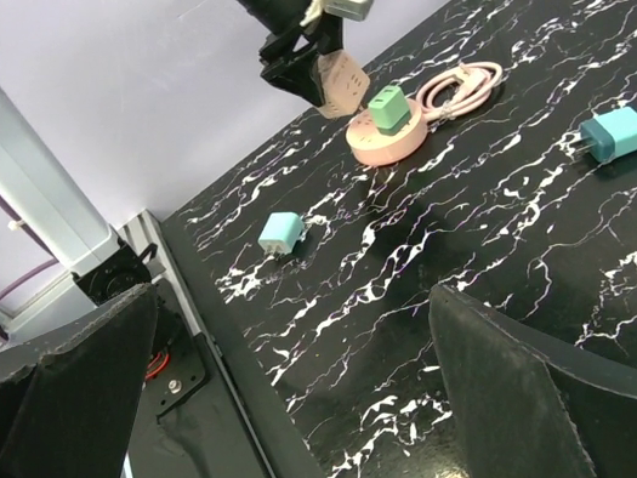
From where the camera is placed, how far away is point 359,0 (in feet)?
1.381

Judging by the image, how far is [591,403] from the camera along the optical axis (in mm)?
69

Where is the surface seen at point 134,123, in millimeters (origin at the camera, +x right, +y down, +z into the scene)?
(-288, -181, 725)

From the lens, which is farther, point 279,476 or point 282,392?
point 282,392

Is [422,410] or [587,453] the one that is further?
[422,410]

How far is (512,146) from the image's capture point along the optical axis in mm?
526

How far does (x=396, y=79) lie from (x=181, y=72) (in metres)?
0.329

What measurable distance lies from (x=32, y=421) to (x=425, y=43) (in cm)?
78.6

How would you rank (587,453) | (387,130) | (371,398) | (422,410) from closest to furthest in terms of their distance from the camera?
(587,453)
(422,410)
(371,398)
(387,130)

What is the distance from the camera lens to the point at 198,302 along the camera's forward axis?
0.588m

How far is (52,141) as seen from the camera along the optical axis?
2.242ft

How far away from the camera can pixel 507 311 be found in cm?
40.4

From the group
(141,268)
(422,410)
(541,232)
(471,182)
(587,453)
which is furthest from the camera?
(471,182)

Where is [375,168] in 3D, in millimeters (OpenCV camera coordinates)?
(71, -89, 603)

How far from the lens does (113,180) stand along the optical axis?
2.469ft

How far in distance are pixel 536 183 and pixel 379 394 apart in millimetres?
259

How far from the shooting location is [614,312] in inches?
14.45

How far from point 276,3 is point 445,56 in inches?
12.97

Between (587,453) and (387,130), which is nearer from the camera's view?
(587,453)

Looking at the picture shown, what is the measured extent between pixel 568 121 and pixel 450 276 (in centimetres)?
22.2

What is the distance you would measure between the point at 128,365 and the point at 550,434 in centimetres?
9.8

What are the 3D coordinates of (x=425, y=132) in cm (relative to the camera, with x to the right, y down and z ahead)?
(13.1, -13.1, 59.2)

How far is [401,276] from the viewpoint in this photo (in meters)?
0.476
